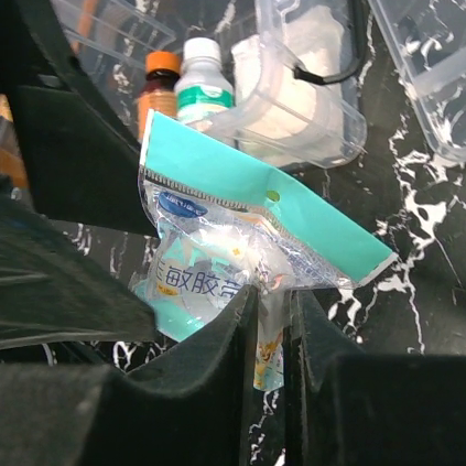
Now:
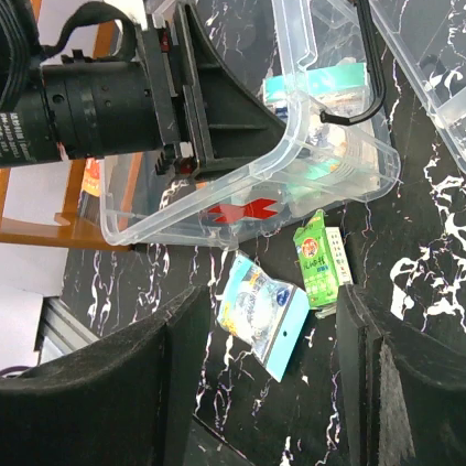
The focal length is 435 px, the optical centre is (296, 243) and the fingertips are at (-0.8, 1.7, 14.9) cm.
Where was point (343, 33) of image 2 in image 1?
out of view
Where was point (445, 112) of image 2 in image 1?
[420, 83]
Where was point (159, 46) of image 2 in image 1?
out of view
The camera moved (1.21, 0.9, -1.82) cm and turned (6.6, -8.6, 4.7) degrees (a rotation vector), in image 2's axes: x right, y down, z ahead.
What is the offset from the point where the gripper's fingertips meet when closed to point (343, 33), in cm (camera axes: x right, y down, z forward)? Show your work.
Same point in image 1: out of view, so can't triangulate
Depth ≈ 33.6 cm
Right of the camera = (x − centre x) × depth ÷ focal length = (343 − 296) × 33.6 ÷ 435 = 3.6 cm
Down from the camera = (y − centre y) × depth ÷ focal length = (33 − 243) × 33.6 ÷ 435 = -16.2 cm
From the fingertips = (right, down, depth) − fingertips = (3.6, -16.2, 33.6) − (-0.8, 1.7, 14.9) = (4.4, -17.9, 18.7) cm
Is that point where the fingertips would close? no
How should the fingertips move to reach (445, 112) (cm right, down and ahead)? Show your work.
Same point in image 1: (420, 83)
Lens distortion: small
Corrected for the turn = (420, 83) rotated by (-6.6, 8.6, -4.7) degrees = (476, 119)
Parallax in x = 476 − 445 = 31 px
Pixels from centre = 476 − 296 = 180 px
Depth = (focal length × move right − pixels from centre × move ahead) ÷ parallax = (435 × 1.21 − 180 × (-1.82)) ÷ 31 = (526.35 − (-327.6)) ÷ 31 = 853.95 ÷ 31 = 27.5 cm
Right of the camera = (x − centre x) × depth ÷ focal length = (445 − 296) × 27.5 ÷ 435 = 9.4 cm
Down from the camera = (y − centre y) × depth ÷ focal length = (112 − 243) × 27.5 ÷ 435 = -8.3 cm
From the fingertips = (right, down, depth) − fingertips = (9.4, -8.3, 27.5) − (-0.8, 1.7, 14.9) = (10.2, -10.0, 12.6) cm
Is that point where the fingertips would close? no
